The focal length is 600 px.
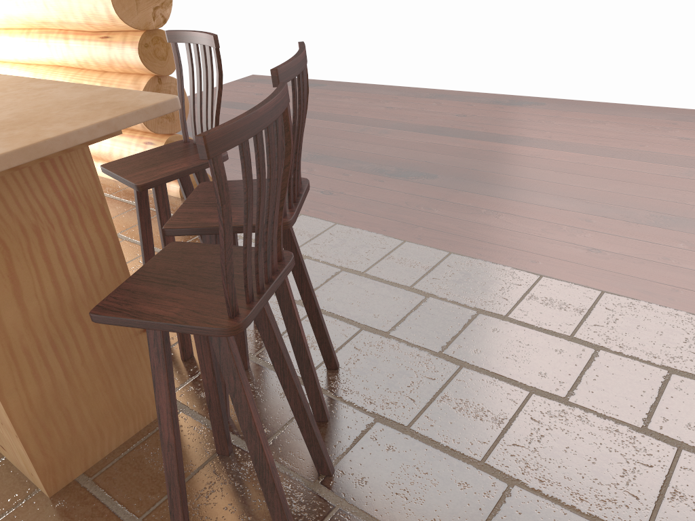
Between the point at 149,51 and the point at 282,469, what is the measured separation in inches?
116

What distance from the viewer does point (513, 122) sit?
204 inches

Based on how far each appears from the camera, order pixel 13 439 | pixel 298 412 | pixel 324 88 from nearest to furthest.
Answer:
pixel 298 412 < pixel 13 439 < pixel 324 88

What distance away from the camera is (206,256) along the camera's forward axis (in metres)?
1.72

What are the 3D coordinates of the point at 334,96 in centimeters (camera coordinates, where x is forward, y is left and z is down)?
(660, 15, -180)

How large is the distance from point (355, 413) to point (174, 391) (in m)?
0.83

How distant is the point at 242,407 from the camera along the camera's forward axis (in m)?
1.61

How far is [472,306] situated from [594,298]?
56 centimetres

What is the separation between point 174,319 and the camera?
145cm

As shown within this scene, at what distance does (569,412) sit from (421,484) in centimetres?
63

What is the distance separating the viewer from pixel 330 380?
2497mm

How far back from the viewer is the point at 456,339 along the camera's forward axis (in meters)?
2.65

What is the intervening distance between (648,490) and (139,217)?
7.21 feet

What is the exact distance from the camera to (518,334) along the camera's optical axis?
2637mm

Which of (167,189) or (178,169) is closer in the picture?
(178,169)

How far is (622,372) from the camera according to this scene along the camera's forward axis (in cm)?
236

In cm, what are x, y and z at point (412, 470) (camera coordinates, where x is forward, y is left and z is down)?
(205, -22, 72)

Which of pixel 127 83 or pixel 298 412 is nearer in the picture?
pixel 298 412

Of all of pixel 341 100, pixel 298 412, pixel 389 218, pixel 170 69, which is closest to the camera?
pixel 298 412

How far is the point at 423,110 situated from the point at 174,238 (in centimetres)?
382

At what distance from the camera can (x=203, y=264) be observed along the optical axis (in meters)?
1.68

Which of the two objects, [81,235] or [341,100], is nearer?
[81,235]

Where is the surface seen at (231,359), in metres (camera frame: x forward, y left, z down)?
(1.55, 0.30, 0.26)
